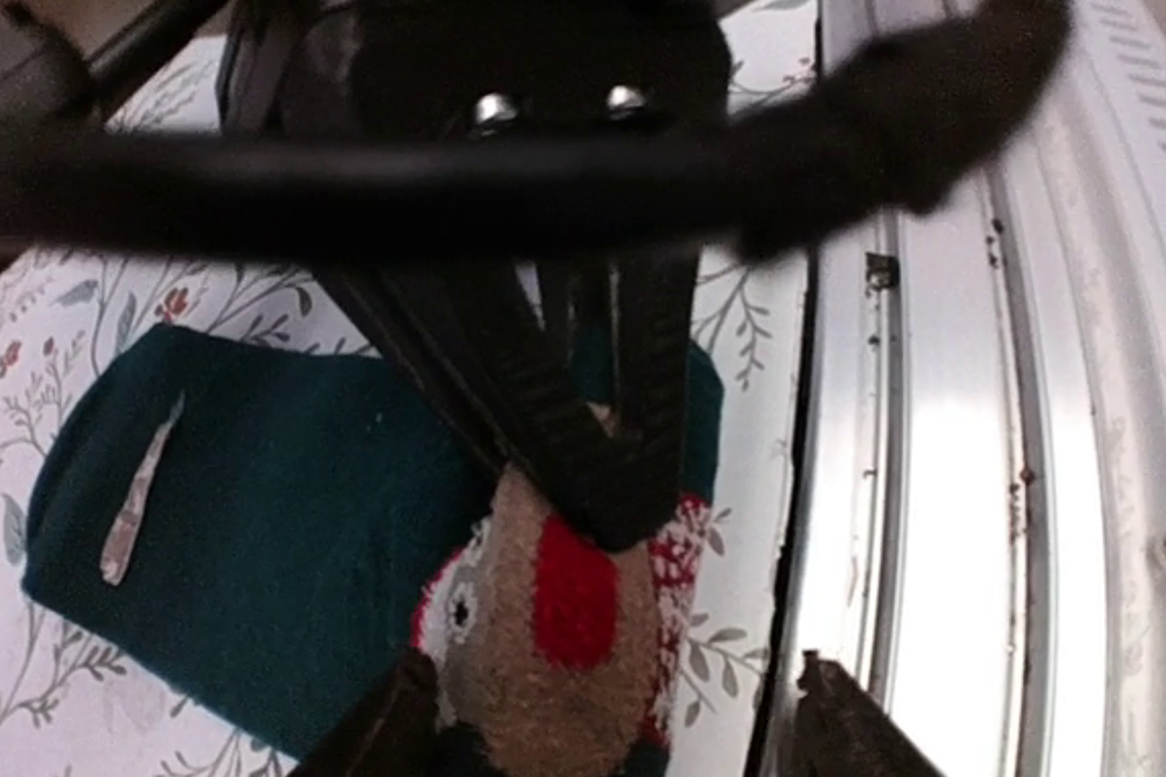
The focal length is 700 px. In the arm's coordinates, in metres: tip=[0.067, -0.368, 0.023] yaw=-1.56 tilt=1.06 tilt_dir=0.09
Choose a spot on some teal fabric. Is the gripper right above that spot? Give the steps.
Teal fabric: pixel (316, 494)
Spot straight below the gripper: (617, 695)
Gap right in the image ≈ -0.068 m
Gap up in the image ≈ 0.042 m
Image right, in the arm's axes = (cos(yaw), sin(yaw)) = (cos(-1.56), sin(-1.56)) = (0.011, -1.000)
Image up, in the arm's axes = (-sin(yaw), cos(yaw)) = (1.000, 0.011)
Move = gap right × image right + gap up × image up = -0.068 × (0.011, -1.000) + 0.042 × (1.000, 0.011) = (0.041, 0.068) m
New position = tip + move = (0.067, -0.368) + (0.041, 0.068) = (0.108, -0.300) m
Length of the move = √(0.041² + 0.068²) = 0.079 m
Lined up (within 0.02 m)? 0.079 ≥ 0.02, so no
